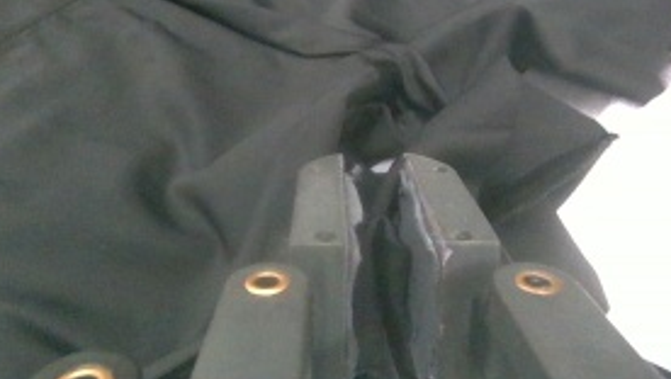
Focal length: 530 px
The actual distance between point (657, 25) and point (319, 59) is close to 16.3 cm.
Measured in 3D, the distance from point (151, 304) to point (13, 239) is 5.1 cm.
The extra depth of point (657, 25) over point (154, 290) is 8.4 cm.
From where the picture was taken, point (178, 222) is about 18.2 cm away.
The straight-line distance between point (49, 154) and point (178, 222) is 5.4 cm.
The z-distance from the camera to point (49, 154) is 18.6 cm.
